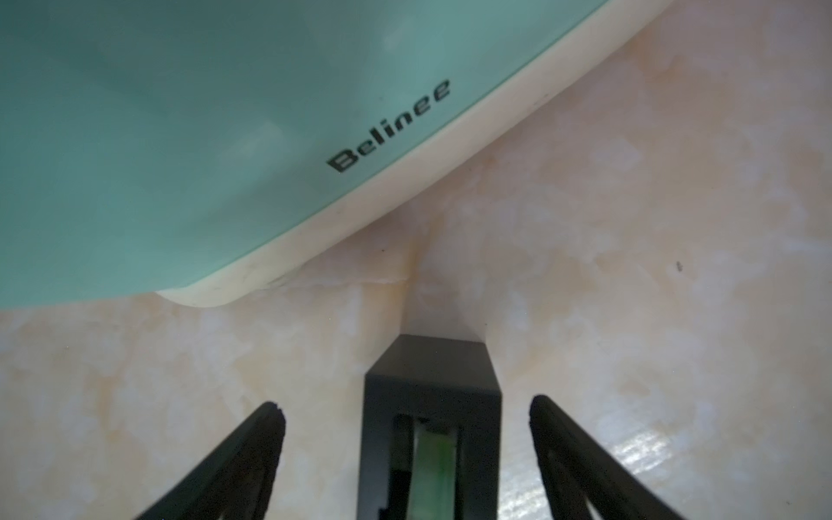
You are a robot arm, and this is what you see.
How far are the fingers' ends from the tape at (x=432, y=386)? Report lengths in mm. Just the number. 14
